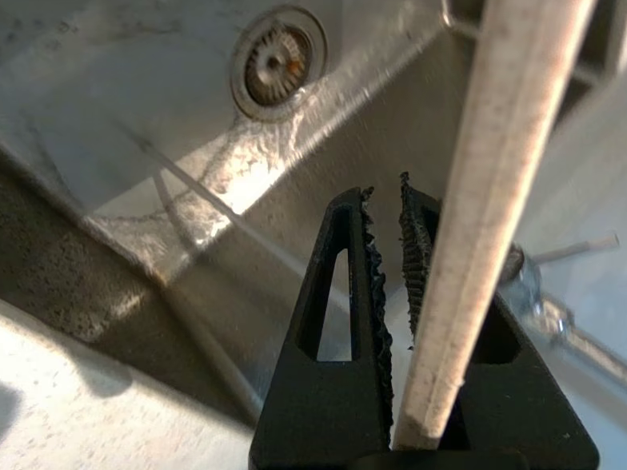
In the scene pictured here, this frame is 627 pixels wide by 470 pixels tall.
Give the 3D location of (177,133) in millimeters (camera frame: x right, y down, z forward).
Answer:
(-124, -93, 473)

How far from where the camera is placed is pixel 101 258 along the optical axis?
0.46 metres

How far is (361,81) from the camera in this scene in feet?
1.93

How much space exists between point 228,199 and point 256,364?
0.573 feet

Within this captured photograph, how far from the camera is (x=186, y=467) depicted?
361 millimetres

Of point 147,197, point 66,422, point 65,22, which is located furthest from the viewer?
point 147,197

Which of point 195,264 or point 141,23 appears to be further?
point 195,264

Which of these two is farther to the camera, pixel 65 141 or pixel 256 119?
pixel 256 119

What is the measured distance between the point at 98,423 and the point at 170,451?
7.4cm

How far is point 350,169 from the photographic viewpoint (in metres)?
0.56

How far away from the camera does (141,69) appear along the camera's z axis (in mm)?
420

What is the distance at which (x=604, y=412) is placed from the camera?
46.6cm

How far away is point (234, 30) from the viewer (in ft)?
1.50

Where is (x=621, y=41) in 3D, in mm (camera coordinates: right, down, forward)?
(309, -194, 493)

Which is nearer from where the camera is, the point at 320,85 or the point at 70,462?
the point at 70,462

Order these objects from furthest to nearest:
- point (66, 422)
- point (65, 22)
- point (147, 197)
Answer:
1. point (147, 197)
2. point (65, 22)
3. point (66, 422)

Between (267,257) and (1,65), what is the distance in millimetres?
283

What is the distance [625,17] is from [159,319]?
0.53 metres

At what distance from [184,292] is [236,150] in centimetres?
15.7

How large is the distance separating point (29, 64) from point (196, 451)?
0.963 feet

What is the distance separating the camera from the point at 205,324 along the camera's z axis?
1.710 feet

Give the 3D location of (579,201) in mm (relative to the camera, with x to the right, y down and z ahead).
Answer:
(304, -38, 573)

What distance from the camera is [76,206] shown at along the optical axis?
1.449 feet
